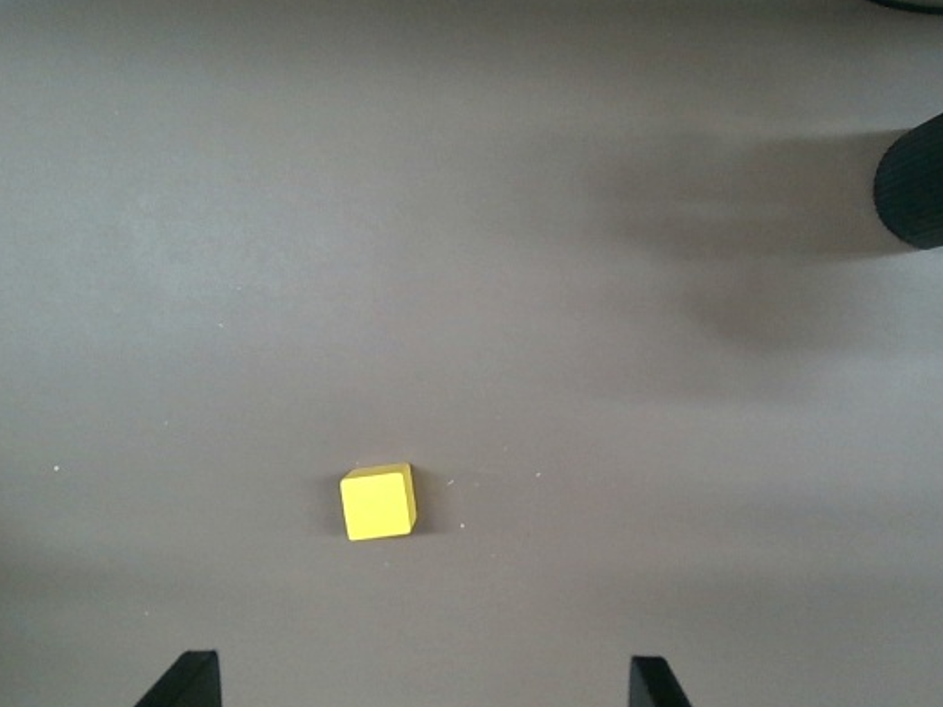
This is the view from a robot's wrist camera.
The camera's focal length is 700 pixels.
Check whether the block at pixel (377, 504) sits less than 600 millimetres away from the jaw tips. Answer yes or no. Yes.
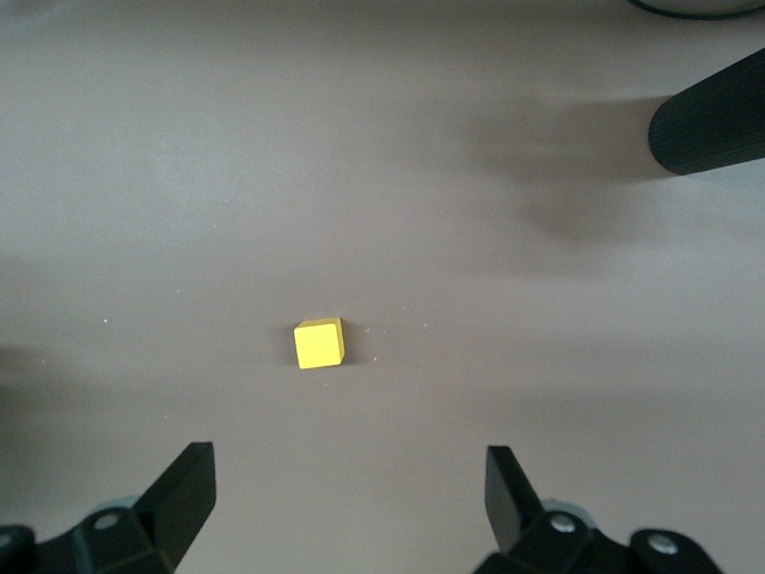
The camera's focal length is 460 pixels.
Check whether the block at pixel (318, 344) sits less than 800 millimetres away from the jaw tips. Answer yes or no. Yes.
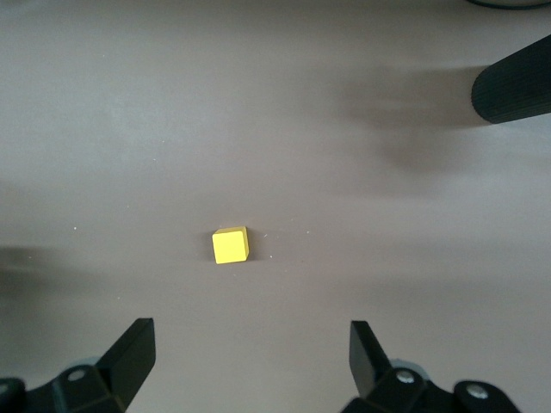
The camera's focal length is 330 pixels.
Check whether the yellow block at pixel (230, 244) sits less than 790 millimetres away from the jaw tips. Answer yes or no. Yes.
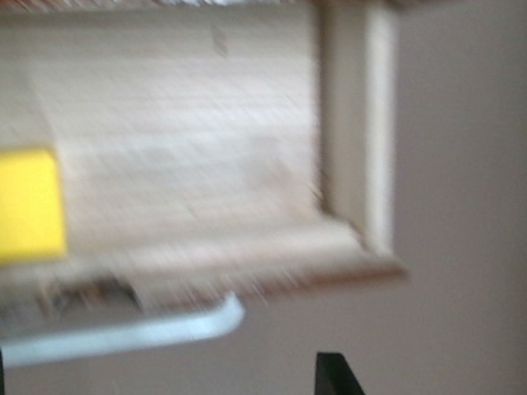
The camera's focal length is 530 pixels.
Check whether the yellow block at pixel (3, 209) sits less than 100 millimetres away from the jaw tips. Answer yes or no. No.
